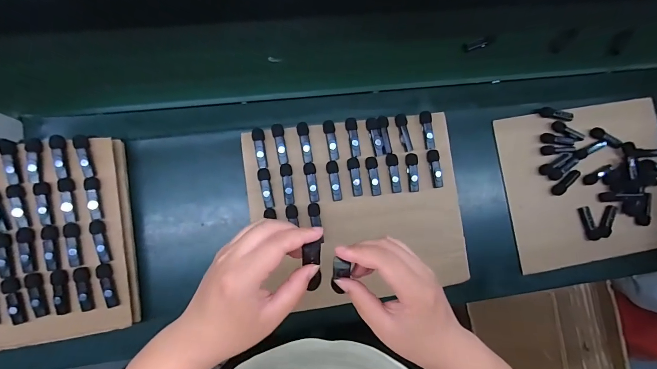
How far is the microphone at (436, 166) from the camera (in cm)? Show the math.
Edges: (432, 149), (439, 188)
Physical size parallel to the image plane ≈ 6.7 cm
Size in pixels = √((439 − 432)² + (188 − 149)²) = 40 px
Focal length ≈ 330 px
Depth = focal length × physical size / size in pixels = 330 × 6.7 / 40 = 55.3 cm
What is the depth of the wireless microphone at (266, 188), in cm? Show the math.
Edges: (262, 168), (268, 208)
Physical size parallel to the image plane ≈ 6.5 cm
Size in pixels = √((268 − 262)² + (208 − 168)²) = 40 px
Depth = focal length × physical size / size in pixels = 330 × 6.5 / 40 = 53.6 cm
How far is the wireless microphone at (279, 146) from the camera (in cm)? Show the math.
Edges: (276, 124), (284, 163)
Physical size parallel to the image plane ≈ 6.6 cm
Size in pixels = √((284 − 276)² + (163 − 124)²) = 40 px
Depth = focal length × physical size / size in pixels = 330 × 6.6 / 40 = 54.5 cm
